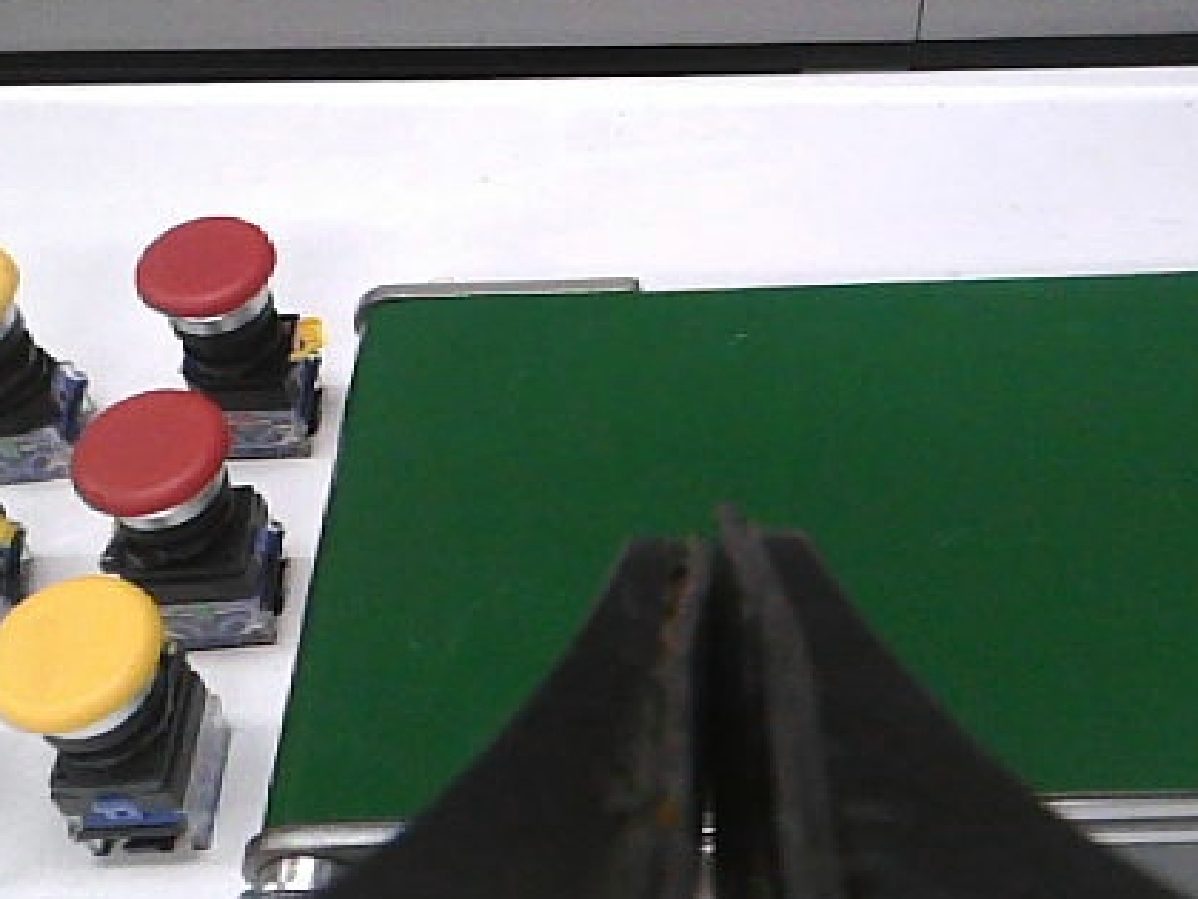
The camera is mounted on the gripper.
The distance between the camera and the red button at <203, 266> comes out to 15.4 inches.
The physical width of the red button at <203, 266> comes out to 1.4 inches.
